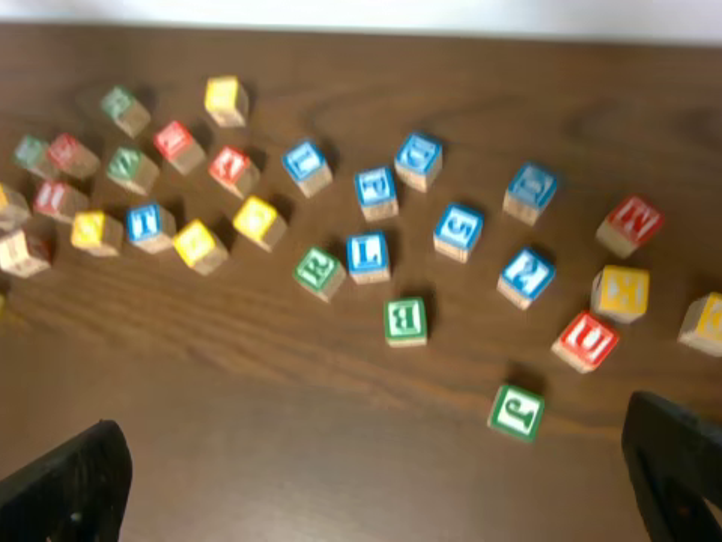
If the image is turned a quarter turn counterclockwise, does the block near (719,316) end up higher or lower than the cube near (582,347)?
higher
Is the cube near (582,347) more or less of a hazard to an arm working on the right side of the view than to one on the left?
more
